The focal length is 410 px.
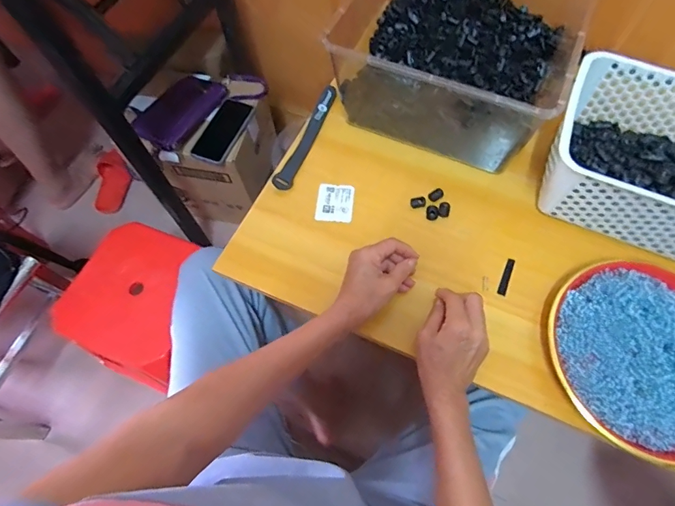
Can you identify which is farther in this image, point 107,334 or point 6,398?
point 6,398

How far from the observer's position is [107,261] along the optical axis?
0.780 metres

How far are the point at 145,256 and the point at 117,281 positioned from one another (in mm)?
65

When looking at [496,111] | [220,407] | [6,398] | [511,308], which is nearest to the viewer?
[220,407]

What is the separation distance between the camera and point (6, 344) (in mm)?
942

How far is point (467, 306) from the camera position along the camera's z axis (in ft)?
1.445

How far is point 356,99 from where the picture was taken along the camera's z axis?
590 millimetres

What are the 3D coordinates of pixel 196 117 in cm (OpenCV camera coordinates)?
(-30.1, -29.0, 89.0)

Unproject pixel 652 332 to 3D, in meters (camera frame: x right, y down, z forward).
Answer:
(0.354, 0.090, 0.445)

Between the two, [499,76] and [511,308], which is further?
[499,76]

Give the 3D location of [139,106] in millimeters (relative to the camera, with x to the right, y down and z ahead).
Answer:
(-440, -328, 933)

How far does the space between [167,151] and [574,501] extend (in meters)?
1.122

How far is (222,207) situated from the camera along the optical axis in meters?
1.117

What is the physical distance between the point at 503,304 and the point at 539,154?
0.811 ft

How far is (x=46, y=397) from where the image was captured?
1006 millimetres

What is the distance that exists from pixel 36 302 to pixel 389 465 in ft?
2.895

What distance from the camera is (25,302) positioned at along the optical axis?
95.4cm

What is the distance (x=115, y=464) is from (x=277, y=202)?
0.359m

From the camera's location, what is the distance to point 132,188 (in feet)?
4.068

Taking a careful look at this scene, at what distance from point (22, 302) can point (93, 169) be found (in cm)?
48.6

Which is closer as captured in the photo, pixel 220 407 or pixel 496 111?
pixel 220 407

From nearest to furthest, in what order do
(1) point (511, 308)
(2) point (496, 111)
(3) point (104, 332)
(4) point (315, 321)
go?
(4) point (315, 321) → (1) point (511, 308) → (2) point (496, 111) → (3) point (104, 332)

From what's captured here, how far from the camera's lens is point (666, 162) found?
0.510 meters
